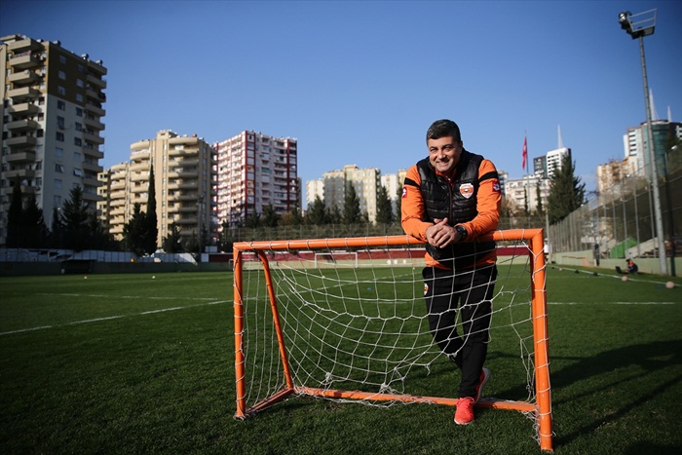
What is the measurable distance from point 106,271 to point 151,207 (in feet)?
83.9

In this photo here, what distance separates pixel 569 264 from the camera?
32625 mm

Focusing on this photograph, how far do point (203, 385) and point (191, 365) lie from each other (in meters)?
0.69

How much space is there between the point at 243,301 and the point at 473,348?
1.64 m

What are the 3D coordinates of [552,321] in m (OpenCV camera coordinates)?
(3.31, 1.46, 6.45)

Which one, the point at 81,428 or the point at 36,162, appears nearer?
the point at 81,428

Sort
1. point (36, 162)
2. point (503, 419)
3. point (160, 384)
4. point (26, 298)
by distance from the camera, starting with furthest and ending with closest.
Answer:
point (36, 162) → point (26, 298) → point (160, 384) → point (503, 419)

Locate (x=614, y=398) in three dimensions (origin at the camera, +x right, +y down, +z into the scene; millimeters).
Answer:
(1932, 1205, 2922)

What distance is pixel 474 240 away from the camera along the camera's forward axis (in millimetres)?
2557

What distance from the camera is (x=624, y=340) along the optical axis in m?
4.81

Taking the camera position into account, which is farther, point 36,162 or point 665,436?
point 36,162

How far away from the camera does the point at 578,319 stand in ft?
21.5

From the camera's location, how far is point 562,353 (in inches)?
171

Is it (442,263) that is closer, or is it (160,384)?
(442,263)

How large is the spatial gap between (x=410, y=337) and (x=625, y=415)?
306 centimetres

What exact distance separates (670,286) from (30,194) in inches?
2483

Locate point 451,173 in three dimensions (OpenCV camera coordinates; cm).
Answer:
(76, -37, 285)

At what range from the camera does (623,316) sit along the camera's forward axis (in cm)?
663

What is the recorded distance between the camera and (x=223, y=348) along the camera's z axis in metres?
4.88

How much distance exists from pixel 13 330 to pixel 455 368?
6294 millimetres

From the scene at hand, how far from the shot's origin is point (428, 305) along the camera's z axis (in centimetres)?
309

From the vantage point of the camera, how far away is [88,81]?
59844mm

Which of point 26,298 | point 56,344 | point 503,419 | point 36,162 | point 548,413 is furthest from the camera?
point 36,162
